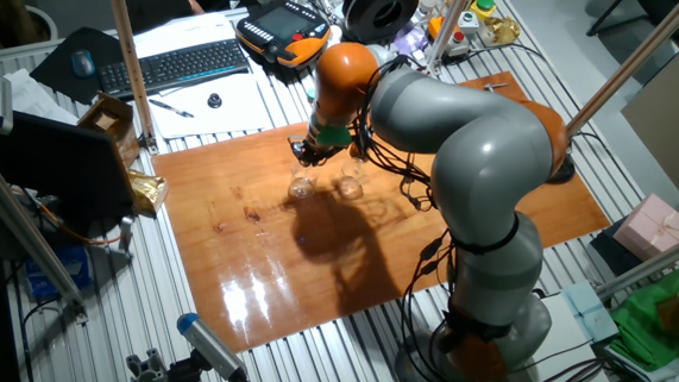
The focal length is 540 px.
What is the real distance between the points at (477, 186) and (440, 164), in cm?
6.3
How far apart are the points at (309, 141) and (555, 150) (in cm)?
63.3
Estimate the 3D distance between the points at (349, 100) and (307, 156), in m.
0.336
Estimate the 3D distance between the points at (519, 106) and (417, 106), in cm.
15.5
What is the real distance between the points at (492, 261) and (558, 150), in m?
0.193
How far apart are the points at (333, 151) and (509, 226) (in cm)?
63.4
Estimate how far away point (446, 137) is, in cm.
88.5
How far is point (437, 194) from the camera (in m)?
0.797
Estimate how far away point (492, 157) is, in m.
0.738
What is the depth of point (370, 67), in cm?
102.7
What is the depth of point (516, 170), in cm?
74.4
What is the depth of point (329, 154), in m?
1.377
